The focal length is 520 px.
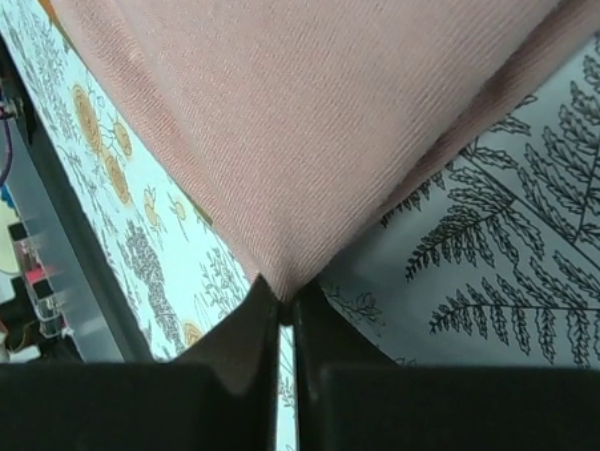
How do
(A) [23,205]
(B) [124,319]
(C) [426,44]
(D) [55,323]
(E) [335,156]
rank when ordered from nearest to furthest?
(C) [426,44] → (E) [335,156] → (B) [124,319] → (A) [23,205] → (D) [55,323]

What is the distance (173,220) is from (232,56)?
0.12 metres

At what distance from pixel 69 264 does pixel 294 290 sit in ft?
1.63

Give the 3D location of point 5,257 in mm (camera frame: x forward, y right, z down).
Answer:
(2170, -1234, 134)

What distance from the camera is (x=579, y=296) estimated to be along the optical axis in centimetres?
8.4

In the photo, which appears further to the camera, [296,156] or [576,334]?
[296,156]

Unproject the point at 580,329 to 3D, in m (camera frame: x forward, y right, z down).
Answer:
(0.086, 0.046, 0.017)

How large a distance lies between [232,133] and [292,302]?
4.6cm

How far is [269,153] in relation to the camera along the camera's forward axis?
12.5 cm

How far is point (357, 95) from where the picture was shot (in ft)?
0.32

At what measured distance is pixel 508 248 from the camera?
0.301ft

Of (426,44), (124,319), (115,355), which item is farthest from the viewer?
(115,355)

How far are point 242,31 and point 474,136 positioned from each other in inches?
2.25

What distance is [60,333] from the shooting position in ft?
3.33

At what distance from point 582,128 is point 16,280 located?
118.1 centimetres

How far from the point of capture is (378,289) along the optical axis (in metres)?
0.13

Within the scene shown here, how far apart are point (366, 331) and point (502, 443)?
0.11m

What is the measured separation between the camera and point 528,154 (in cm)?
8.2

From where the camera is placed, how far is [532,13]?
0.225ft

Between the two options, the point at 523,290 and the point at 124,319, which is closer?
the point at 523,290

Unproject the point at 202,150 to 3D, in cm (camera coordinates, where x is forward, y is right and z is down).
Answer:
(14.2, -2.7, -2.0)

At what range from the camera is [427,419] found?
0.106 feet

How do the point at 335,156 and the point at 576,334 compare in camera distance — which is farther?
the point at 335,156
